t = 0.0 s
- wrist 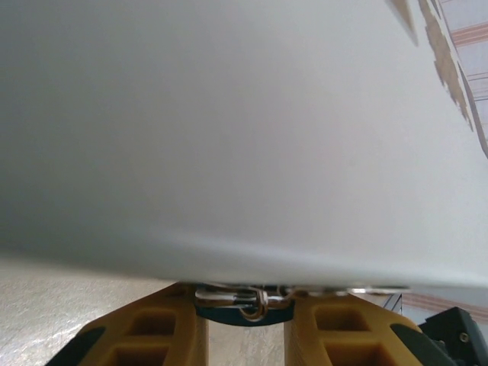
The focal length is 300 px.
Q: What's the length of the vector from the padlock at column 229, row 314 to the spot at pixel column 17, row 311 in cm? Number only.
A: 9.9
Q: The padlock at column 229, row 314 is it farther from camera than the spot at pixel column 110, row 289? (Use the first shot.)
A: No
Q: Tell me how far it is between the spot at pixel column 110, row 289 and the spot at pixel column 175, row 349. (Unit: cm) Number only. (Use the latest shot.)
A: 10.4
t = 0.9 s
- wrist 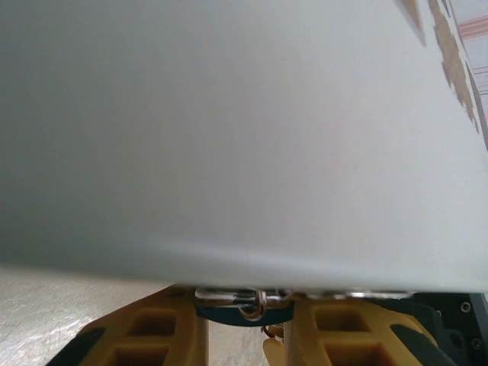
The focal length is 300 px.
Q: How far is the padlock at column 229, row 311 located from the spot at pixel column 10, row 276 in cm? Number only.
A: 9.4
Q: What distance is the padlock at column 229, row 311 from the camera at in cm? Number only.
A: 7.2
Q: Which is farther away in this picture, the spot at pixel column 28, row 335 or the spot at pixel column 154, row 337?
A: spot at pixel column 28, row 335
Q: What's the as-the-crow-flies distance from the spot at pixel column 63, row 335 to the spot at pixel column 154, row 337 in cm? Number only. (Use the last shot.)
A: 9.6
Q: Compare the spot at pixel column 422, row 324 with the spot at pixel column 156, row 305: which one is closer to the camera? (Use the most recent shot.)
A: spot at pixel column 156, row 305
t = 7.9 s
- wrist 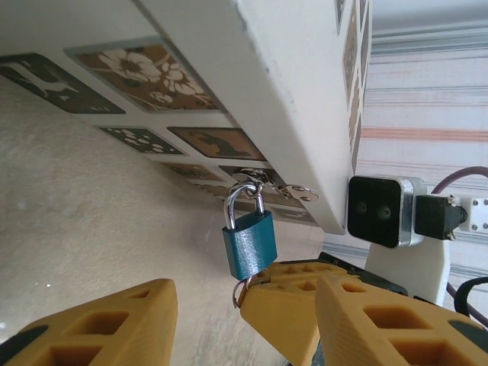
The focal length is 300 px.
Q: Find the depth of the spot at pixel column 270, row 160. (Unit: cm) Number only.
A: 10.6
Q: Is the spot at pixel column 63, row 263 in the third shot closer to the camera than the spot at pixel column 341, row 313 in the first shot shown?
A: No
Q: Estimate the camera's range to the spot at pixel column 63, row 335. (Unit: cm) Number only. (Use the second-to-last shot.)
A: 12.7
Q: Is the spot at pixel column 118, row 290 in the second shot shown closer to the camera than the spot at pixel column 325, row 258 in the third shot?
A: Yes
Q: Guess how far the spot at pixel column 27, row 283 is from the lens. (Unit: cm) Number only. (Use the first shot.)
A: 11.8
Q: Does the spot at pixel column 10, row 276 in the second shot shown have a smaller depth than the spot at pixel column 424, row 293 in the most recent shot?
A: Yes
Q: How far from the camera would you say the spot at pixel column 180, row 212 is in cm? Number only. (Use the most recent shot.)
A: 17.1
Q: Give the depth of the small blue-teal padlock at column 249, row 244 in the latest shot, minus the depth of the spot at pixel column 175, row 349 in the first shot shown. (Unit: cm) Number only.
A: 7.3
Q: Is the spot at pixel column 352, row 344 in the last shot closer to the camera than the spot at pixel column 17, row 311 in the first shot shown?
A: Yes
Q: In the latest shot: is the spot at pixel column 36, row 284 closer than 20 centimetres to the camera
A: Yes
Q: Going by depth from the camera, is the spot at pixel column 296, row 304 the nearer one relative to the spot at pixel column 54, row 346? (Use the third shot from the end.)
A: Yes
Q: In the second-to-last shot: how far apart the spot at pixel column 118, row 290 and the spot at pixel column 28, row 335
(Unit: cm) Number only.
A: 3.8
